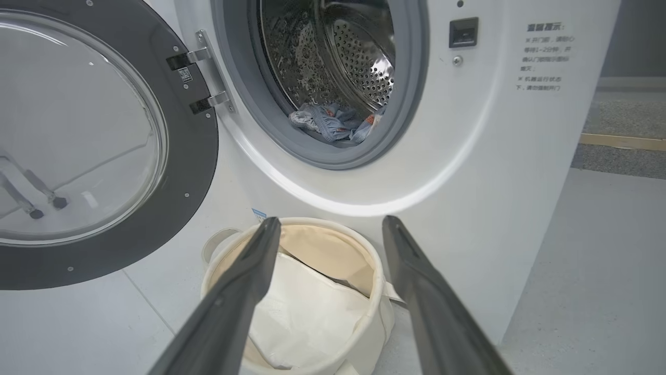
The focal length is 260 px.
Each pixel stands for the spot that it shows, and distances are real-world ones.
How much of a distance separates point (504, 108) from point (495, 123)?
0.049ft

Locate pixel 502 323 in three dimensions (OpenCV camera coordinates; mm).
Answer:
(244, 193, 355)

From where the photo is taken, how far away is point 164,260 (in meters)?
0.791

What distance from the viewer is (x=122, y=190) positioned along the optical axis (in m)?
0.398

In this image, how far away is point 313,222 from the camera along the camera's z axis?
0.479 metres

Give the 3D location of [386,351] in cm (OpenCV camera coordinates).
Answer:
(9.9, 29.1, 44.8)

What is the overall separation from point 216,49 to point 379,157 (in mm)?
321

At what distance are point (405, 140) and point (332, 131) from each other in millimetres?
169

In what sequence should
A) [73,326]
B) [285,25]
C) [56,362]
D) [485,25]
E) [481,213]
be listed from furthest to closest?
[73,326] > [56,362] > [285,25] > [481,213] > [485,25]

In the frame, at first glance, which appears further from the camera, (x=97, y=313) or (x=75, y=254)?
(x=97, y=313)

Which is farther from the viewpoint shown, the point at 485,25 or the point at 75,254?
the point at 75,254

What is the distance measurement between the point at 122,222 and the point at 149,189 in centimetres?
6.6

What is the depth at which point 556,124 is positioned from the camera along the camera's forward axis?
0.194 metres

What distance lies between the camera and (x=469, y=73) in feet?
0.741

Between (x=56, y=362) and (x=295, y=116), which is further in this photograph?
(x=56, y=362)

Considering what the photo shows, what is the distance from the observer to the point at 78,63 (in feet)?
1.028

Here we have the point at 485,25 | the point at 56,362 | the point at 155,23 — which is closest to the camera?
the point at 485,25

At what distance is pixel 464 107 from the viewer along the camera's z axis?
0.796 ft

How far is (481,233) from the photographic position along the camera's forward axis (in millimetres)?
292

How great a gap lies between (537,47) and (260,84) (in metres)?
0.385

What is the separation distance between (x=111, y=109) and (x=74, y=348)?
0.607 metres

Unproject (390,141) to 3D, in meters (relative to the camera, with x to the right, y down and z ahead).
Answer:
(0.074, -0.056, 0.317)

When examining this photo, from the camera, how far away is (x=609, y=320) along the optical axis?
1.336 ft
